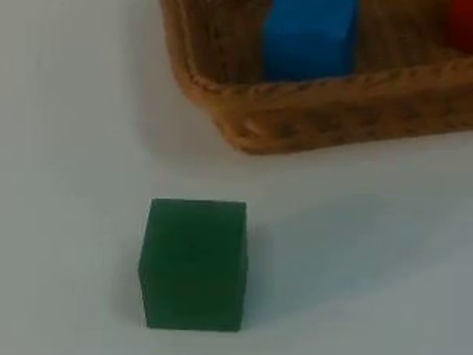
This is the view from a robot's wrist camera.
in the picture, is the green cube at pixel (191, 265) down or up relative to the basket at pixel (412, 116)?
Down.

Toward the green cube at pixel (191, 265): must the basket at pixel (412, 116) shift left or right in the frame?
Left.

Is the width of the green cube at pixel (191, 265) shorter than 0.03 meters? Answer yes or no.
No.

